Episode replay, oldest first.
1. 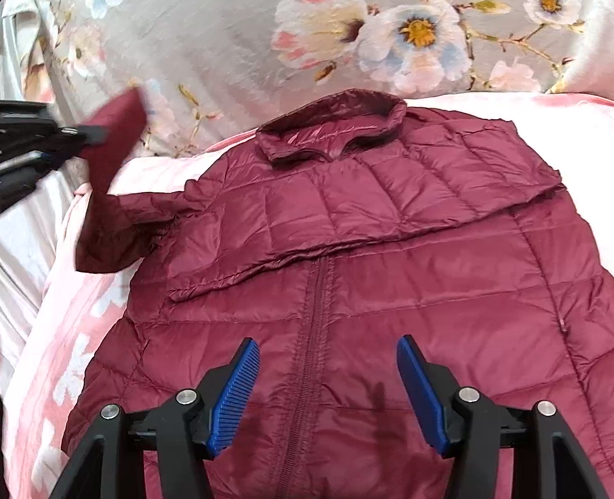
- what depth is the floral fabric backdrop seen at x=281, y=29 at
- Around 15.0 inches.
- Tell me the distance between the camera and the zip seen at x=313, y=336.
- That's 7.3 inches.
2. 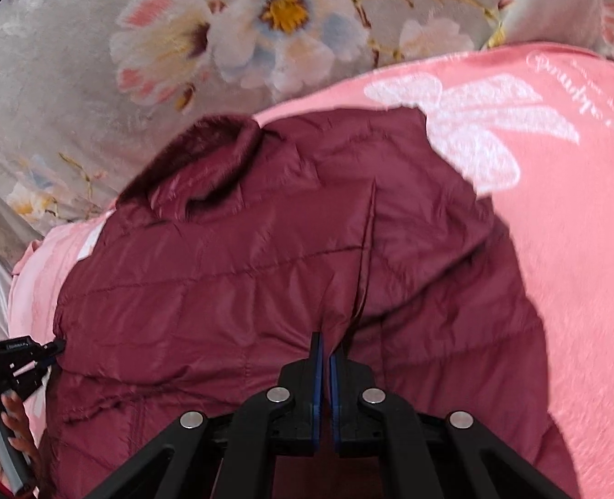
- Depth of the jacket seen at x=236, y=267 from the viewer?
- Its depth is about 6.8 inches.
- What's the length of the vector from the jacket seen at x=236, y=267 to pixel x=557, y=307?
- Roughly 7.5 inches in a straight line.
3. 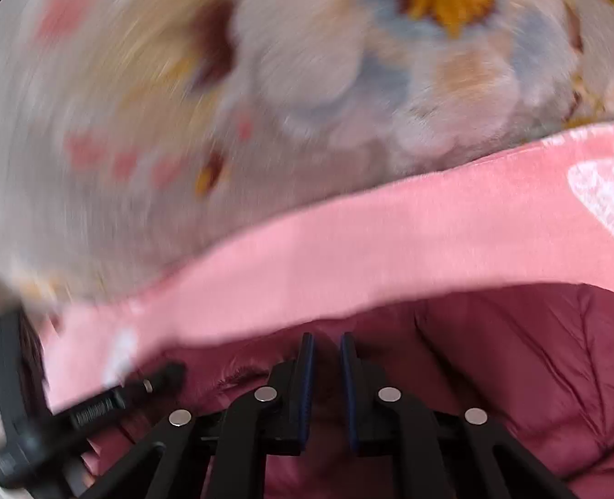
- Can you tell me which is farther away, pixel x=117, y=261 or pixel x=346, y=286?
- Pixel x=117, y=261 is the farther one.
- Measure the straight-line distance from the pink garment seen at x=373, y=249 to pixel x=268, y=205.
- Somewhere around 3.9 inches.
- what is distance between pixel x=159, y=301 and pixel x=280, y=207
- Straight line: 9.1 inches.
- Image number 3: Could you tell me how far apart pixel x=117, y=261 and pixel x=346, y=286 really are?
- Around 11.2 inches, point to point.
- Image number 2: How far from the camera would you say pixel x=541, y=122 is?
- The camera is 7.4 inches from pixel x=541, y=122.
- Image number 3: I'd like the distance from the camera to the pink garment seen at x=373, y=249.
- About 7.4 inches.
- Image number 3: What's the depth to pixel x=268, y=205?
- Roughly 9.3 inches.
